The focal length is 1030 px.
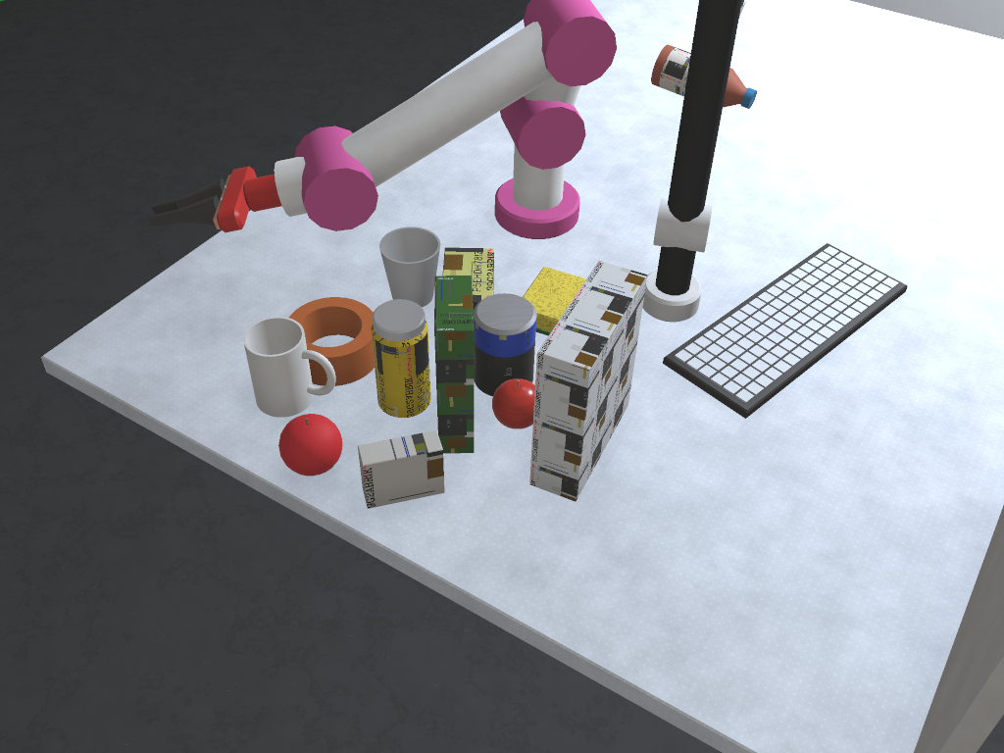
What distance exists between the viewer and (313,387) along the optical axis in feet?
4.011

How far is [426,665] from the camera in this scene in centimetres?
184.1

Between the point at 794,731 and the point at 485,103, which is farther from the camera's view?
the point at 485,103

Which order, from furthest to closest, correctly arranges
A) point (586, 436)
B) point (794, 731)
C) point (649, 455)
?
point (649, 455) → point (586, 436) → point (794, 731)

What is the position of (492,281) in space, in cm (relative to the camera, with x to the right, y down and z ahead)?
(-1.2, -11.9, 130.0)

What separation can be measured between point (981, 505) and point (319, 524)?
2.414 feet

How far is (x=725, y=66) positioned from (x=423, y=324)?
43.8 centimetres

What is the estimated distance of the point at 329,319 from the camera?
1313mm

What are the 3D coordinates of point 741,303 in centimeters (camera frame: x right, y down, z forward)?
(31.8, -9.7, 137.2)

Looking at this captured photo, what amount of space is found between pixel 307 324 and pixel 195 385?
15.5 cm

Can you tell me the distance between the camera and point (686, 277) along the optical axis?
133.2 cm

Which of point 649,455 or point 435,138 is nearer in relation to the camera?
point 649,455

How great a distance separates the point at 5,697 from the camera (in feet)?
5.844

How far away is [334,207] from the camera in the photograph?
1.318 meters

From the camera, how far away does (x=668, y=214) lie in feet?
4.173

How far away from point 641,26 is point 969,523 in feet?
3.996

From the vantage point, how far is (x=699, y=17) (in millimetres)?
1116
